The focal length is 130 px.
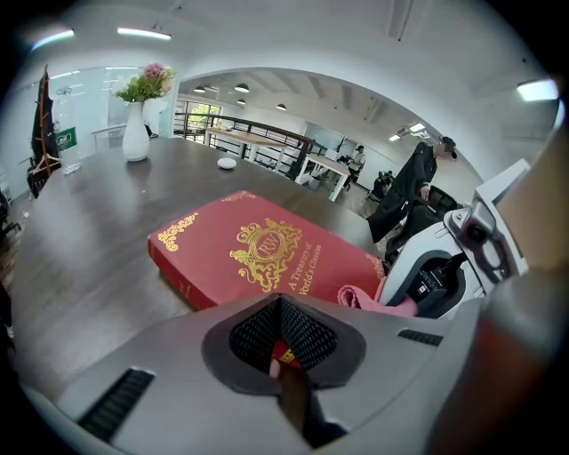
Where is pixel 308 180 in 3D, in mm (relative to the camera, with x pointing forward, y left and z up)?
(3191, -669, 1140)

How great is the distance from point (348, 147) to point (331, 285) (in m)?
5.580

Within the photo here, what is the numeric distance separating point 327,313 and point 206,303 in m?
0.090

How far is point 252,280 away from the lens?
0.373 ft

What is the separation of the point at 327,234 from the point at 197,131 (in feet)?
17.400

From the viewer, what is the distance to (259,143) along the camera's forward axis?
153.0 centimetres

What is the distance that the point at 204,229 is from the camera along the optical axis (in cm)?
13.5

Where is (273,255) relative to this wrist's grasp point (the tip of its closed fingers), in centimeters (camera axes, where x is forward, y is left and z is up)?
(3.4, 1.7, 2.2)

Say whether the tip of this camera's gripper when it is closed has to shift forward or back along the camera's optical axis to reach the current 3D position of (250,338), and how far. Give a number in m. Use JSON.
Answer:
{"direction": "back", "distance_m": 0.049}

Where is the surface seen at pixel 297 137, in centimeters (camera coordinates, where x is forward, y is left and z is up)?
(212.4, -27.5, 159.8)

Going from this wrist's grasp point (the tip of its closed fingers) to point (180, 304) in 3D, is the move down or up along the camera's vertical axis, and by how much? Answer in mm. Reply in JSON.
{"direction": "down", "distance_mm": 27}

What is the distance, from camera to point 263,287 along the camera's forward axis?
112 mm

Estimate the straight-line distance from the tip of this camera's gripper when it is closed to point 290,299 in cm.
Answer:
1.2

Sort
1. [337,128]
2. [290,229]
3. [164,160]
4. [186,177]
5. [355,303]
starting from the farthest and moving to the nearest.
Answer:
1. [337,128]
2. [164,160]
3. [186,177]
4. [290,229]
5. [355,303]

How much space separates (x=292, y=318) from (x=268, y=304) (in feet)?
0.071

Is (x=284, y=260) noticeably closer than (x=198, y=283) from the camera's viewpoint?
No

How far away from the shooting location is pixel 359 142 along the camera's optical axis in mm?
4086

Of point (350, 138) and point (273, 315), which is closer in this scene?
point (273, 315)

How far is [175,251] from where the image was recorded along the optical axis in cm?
10.3

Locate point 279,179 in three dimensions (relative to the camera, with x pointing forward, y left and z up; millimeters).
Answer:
(484, 9, 175)

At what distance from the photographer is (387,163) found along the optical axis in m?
4.076

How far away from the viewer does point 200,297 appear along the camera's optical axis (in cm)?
9.1

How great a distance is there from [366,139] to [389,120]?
1264mm

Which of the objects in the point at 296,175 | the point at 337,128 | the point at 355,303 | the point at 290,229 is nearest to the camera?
the point at 355,303

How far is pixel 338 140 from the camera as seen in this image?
4.185 meters

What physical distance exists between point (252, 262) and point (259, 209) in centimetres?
9.4

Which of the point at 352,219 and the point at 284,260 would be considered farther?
the point at 352,219
